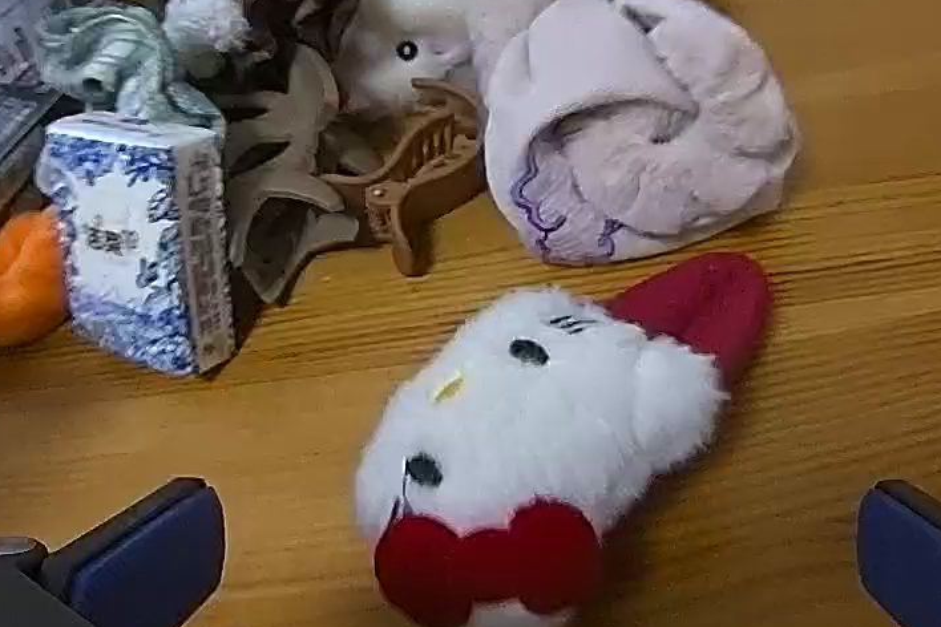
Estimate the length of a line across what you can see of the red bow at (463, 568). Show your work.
Physical size ≈ 4.0 cm
Opposite edges: (376, 578), (599, 553)
Size in pixels = √((599 − 376)² + (578 − 553)²) = 224 px
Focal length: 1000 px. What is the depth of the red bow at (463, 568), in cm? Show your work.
Distance = focal length × physical size ÷ size in pixels = 1000 × 4.0 ÷ 224 = 17.9 cm
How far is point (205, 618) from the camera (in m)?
0.207
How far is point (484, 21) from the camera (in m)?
0.278
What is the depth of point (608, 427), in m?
0.178
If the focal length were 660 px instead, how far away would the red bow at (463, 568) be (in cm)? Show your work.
Distance = focal length × physical size ÷ size in pixels = 660 × 4.0 ÷ 224 = 11.8 cm
